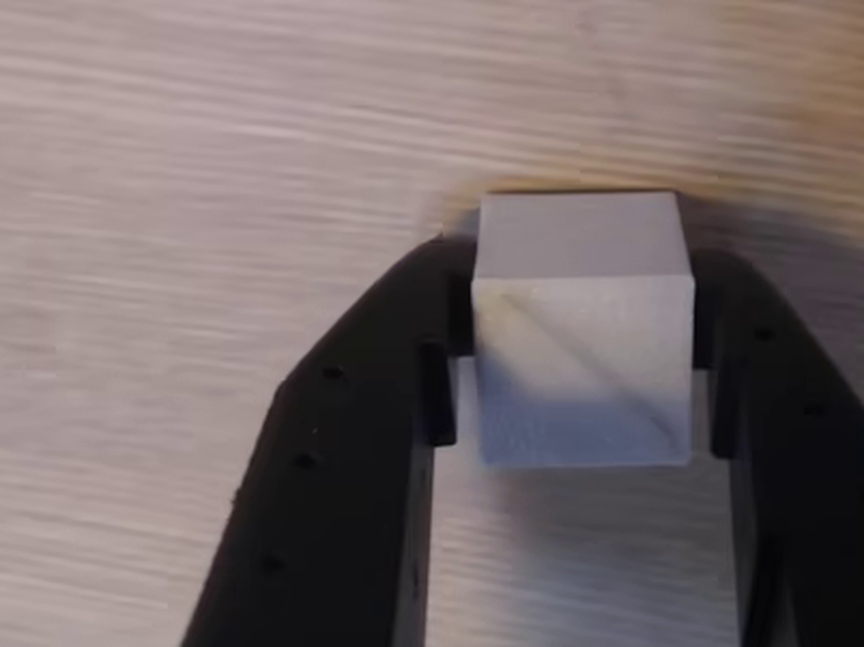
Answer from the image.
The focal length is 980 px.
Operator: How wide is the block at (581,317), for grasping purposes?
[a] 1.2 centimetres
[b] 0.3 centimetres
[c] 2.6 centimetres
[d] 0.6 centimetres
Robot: c
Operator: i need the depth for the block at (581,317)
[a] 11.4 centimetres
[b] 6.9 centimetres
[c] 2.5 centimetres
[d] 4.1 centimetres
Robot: a
